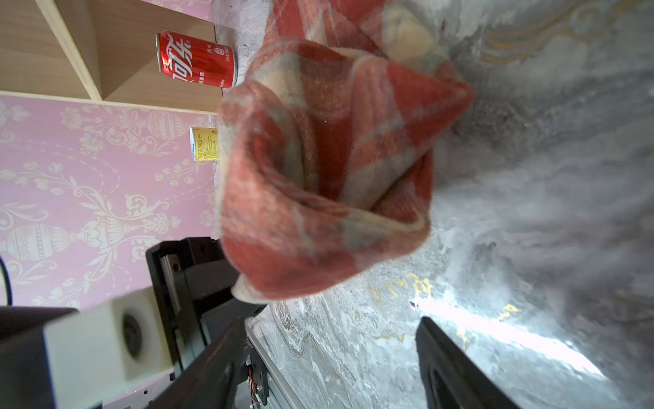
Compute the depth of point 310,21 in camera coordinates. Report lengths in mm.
161 mm.
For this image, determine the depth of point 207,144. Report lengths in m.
0.538 m.
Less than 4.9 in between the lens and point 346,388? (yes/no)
No.
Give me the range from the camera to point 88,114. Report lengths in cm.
59.7 cm.
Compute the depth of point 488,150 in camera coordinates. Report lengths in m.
0.110 m.
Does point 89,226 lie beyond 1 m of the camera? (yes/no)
No.
